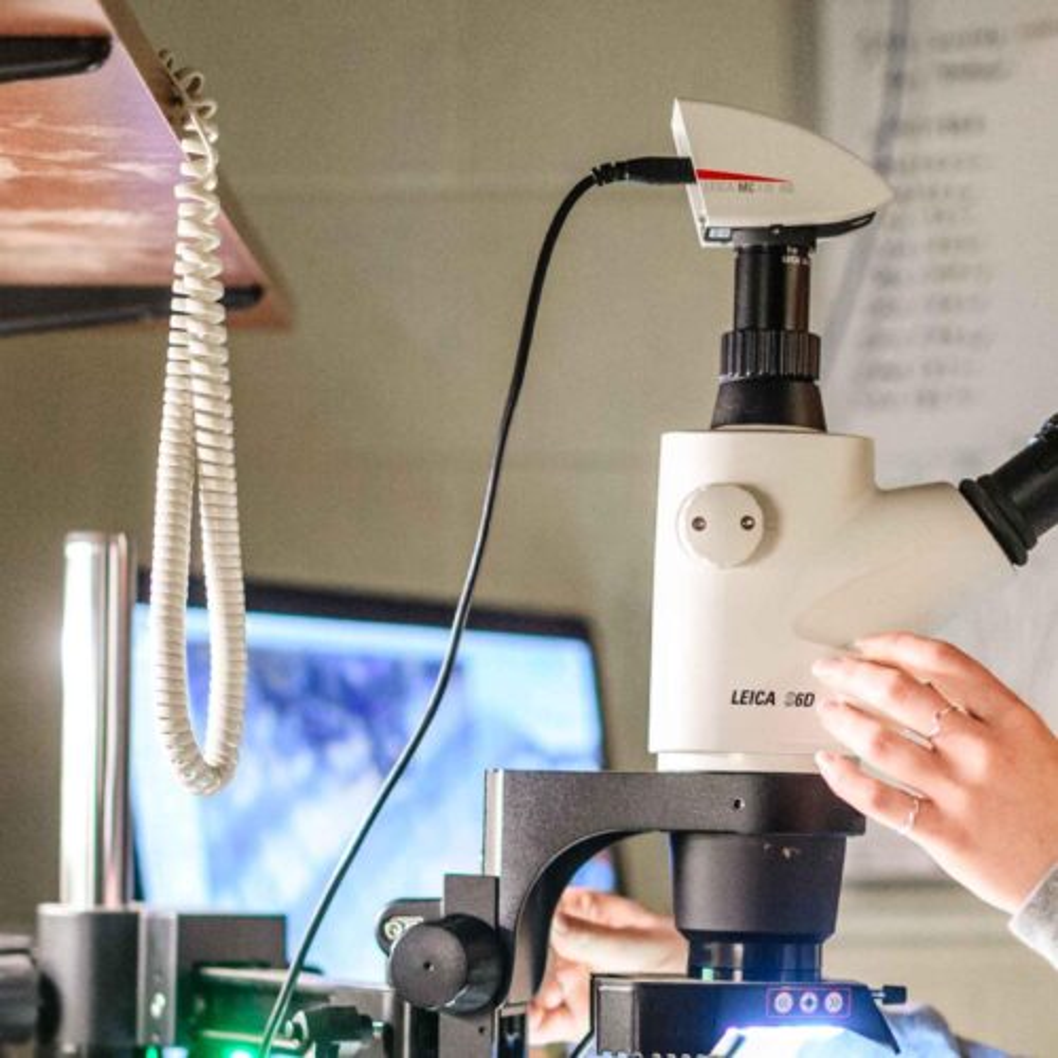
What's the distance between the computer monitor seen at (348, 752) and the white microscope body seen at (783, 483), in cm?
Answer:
82.8
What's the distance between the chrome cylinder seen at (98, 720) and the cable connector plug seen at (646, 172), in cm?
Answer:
38.7
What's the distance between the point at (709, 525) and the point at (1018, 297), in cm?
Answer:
129.5
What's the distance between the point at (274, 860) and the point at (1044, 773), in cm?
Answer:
78.6
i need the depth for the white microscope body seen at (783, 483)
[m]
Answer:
1.303
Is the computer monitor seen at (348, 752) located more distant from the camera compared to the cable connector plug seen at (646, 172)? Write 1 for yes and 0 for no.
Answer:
1
